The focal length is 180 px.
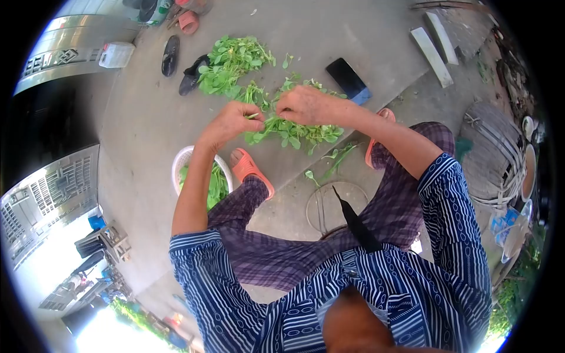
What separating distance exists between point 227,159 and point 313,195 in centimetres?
36.4

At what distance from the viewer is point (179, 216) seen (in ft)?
0.850

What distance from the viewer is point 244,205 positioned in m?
0.502

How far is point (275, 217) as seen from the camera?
799mm

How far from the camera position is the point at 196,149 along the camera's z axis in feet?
0.865

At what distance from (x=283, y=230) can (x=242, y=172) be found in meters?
0.356

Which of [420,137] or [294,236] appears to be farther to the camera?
[294,236]

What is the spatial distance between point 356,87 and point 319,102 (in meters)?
0.347

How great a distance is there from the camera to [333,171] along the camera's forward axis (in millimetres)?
668

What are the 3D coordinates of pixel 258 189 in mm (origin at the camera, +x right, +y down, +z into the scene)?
(-56, 26, 612)

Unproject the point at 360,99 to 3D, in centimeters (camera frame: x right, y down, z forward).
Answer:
(27.4, -26.6, 49.0)

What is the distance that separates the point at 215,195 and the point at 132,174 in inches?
30.16

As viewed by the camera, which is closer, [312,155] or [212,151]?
[212,151]

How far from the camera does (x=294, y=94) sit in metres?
0.262

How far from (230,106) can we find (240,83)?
391 millimetres

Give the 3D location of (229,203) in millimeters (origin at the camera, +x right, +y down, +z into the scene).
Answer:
(-131, 62, 503)

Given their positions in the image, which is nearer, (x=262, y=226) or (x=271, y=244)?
(x=271, y=244)

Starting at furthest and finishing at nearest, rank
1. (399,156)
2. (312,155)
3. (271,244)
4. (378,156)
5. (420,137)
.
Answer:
(312,155), (378,156), (271,244), (399,156), (420,137)

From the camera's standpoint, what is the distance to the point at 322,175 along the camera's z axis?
2.230 ft

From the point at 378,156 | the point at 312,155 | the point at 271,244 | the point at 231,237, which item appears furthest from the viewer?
the point at 312,155

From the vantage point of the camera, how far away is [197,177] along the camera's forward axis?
270 millimetres

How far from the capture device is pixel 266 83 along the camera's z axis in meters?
0.558

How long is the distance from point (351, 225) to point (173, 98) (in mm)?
835
